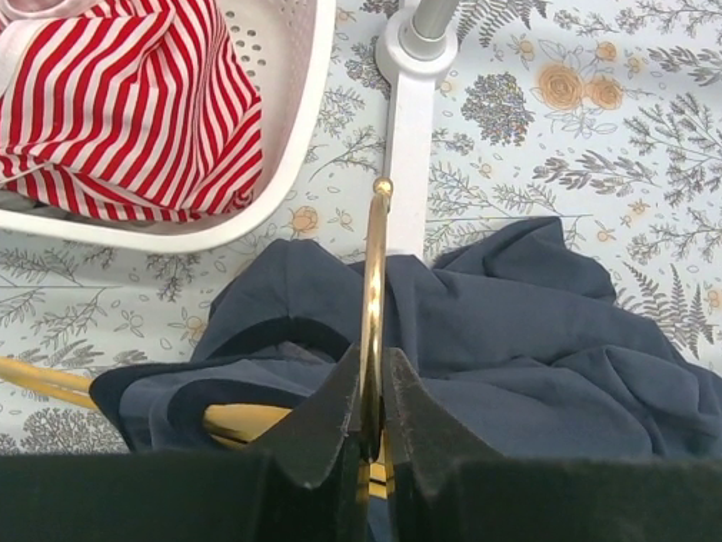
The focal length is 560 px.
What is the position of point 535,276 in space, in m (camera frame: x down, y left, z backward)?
(0.004, -0.124, -0.395)

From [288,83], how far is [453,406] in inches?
9.93

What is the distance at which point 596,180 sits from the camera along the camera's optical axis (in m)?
0.45

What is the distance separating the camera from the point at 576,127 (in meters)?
0.45

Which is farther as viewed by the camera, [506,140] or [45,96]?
[506,140]

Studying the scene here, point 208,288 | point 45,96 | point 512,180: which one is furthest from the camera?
point 512,180

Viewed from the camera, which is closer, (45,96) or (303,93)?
(45,96)

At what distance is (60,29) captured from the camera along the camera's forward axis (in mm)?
290

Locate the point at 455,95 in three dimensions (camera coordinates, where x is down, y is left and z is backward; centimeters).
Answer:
(-13.7, -7.4, -44.1)

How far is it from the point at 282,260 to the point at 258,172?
5.9 centimetres

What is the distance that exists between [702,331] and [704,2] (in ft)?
0.98

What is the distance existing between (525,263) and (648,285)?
118mm

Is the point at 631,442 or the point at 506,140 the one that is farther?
the point at 506,140

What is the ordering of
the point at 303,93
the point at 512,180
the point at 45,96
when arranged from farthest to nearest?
the point at 512,180
the point at 303,93
the point at 45,96

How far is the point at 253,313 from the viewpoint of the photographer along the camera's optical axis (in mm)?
356

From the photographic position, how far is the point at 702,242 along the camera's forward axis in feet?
1.48

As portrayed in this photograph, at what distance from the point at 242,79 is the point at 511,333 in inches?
9.70

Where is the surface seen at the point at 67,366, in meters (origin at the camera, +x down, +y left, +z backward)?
(0.062, 0.189, -0.364)

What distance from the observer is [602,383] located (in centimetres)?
34.5

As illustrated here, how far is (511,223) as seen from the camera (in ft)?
1.35

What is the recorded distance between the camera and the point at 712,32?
1.613ft

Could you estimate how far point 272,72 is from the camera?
416 millimetres

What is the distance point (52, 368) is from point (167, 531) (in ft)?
1.25
